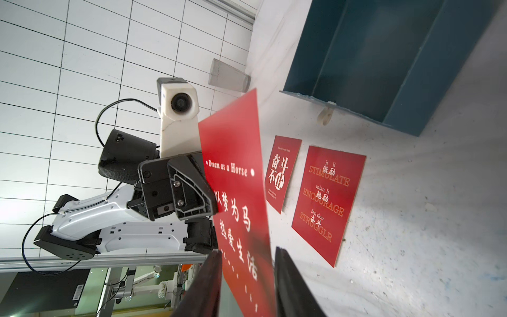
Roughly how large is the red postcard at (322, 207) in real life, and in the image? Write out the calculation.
True size ≈ 14.0 cm
Edges: (312, 247), (338, 151)
Size in pixels = √((338 − 312)² + (247 − 151)²) = 99 px
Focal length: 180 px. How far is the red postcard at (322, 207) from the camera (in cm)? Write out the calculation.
Distance from the camera = focal length × true size ÷ size in pixels = 180 × 14.0 ÷ 99 = 25.5 cm
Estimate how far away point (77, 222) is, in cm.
35.2
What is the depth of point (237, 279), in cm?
14.5
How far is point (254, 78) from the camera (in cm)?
62.8
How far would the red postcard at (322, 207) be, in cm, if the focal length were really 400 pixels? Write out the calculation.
Distance from the camera = focal length × true size ÷ size in pixels = 400 × 14.0 ÷ 99 = 56.6 cm
